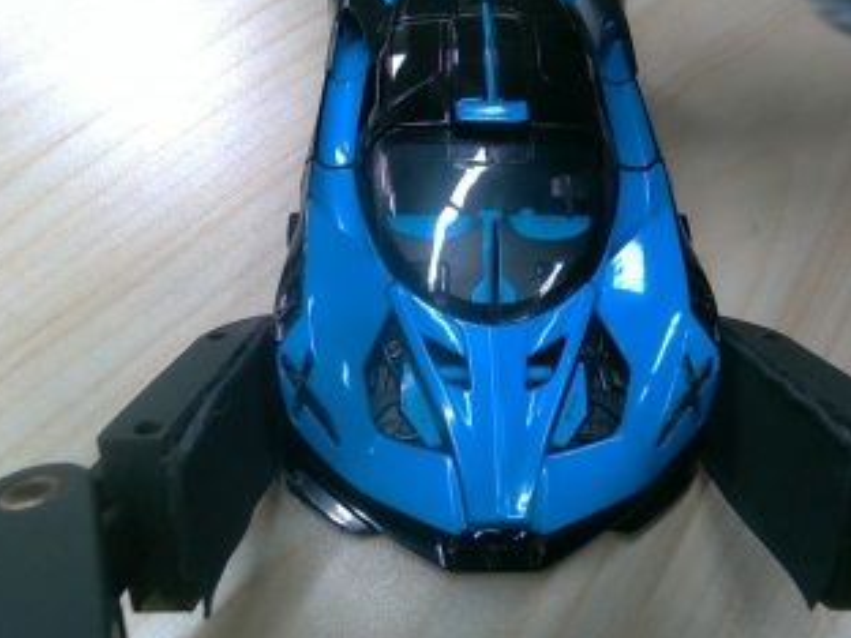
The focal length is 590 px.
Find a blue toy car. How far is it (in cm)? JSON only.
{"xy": [497, 363], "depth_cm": 7.8}
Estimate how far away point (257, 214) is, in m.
0.130
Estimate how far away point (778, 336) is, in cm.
8.2
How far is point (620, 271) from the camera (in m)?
0.084
